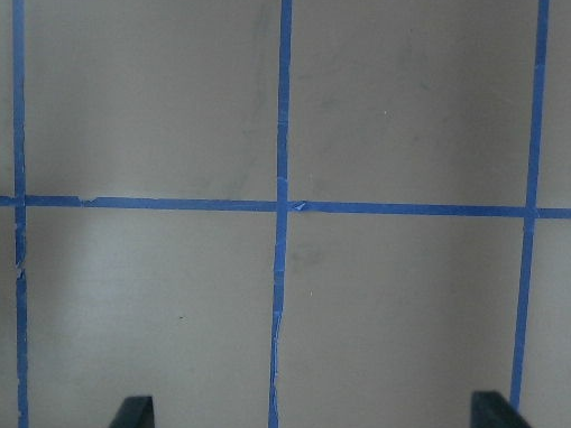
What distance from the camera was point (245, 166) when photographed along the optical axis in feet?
1.587

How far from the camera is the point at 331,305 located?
0.499 m

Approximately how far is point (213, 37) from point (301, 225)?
19.0cm

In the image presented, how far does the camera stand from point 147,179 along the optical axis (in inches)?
18.91

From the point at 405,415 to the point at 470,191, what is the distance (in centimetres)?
22.7

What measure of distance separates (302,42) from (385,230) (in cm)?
19.0

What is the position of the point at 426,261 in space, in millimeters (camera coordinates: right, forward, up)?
(134, 500, -45)

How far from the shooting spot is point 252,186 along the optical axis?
19.12 inches

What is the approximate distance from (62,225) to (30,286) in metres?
0.066

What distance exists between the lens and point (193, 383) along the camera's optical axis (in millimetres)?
499

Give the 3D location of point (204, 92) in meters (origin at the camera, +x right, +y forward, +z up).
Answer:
(-0.074, 0.476, 0.111)

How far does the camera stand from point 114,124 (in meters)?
0.474

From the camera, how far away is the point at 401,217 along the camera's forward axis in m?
0.495

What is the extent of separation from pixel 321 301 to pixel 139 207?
19.3 cm

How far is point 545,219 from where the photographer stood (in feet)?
1.646

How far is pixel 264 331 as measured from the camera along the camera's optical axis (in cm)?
49.8

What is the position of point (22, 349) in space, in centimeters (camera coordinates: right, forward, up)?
(-25.1, 48.8, -12.9)

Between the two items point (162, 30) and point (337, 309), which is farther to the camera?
point (337, 309)

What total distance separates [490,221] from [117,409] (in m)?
0.401
